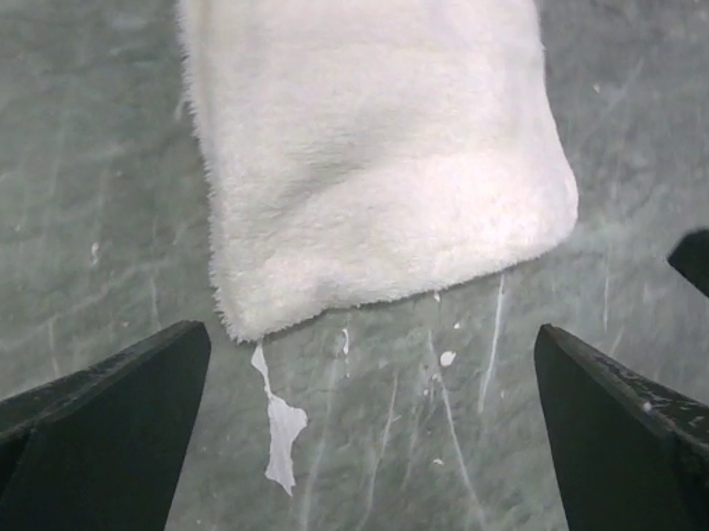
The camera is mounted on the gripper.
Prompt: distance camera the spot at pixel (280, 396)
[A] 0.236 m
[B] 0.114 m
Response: A

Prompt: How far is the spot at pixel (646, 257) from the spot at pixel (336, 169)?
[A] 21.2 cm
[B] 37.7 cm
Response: A

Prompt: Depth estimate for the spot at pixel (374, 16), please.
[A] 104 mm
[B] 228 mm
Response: B

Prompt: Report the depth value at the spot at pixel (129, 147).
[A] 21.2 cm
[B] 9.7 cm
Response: A

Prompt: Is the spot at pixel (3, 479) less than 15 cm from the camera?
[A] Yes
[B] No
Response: A

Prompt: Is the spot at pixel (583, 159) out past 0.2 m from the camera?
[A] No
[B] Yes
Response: B

